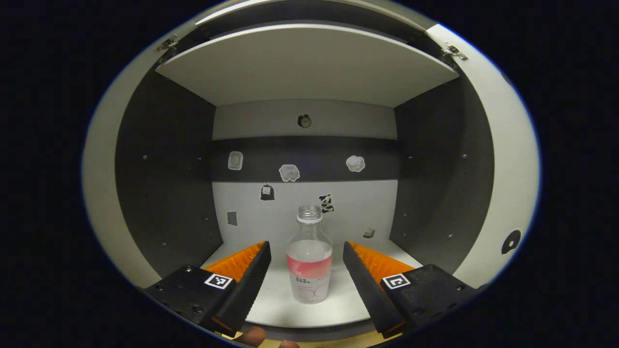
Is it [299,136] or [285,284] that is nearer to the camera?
[285,284]

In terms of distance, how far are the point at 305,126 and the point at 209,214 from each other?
32.7 cm

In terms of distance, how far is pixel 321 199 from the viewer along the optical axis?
1.122 ft

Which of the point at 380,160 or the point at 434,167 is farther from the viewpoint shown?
the point at 380,160

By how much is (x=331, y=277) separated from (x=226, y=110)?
488mm

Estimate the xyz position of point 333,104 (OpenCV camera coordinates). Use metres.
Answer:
(0.059, -0.198, 0.332)

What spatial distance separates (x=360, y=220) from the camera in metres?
0.349

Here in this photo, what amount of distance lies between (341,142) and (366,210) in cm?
19.5

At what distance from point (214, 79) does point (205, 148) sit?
0.586 feet

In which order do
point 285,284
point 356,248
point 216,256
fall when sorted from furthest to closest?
point 216,256, point 285,284, point 356,248

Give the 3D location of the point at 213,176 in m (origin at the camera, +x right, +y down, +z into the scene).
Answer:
(-0.233, 0.000, 0.326)

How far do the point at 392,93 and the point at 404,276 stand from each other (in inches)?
14.28

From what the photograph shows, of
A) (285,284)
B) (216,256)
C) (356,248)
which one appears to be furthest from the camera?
(216,256)

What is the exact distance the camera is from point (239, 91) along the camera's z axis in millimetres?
258

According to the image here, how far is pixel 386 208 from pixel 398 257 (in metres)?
0.150

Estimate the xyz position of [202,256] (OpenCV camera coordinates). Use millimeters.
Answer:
(-233, 198, 234)

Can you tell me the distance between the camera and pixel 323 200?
0.342 m

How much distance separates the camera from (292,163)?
335mm

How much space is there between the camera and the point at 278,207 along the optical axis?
0.339m

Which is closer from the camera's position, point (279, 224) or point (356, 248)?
point (356, 248)

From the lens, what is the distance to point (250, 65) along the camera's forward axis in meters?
0.171

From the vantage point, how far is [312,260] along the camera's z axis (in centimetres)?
15.0

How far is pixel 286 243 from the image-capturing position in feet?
1.125
